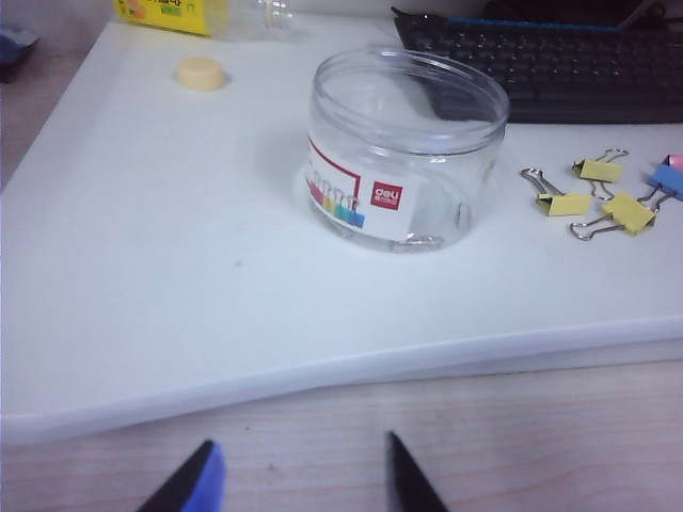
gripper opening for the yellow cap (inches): 1.3
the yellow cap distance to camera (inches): 14.0
